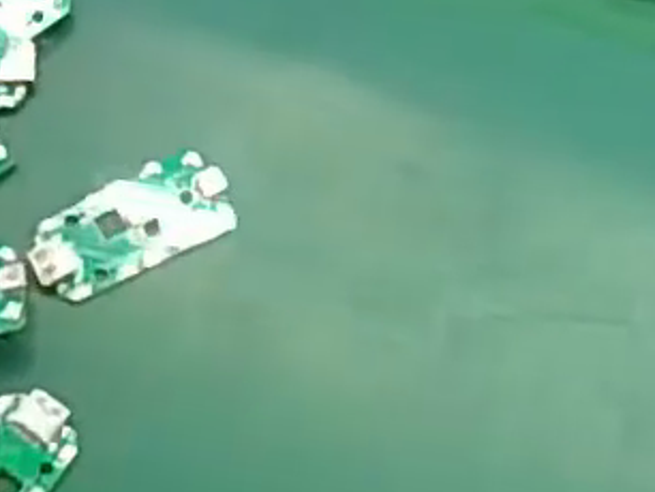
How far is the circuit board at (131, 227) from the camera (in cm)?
39.4
